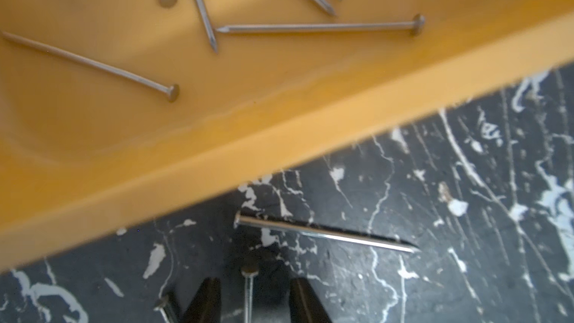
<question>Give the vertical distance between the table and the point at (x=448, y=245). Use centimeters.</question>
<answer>0.0</answer>
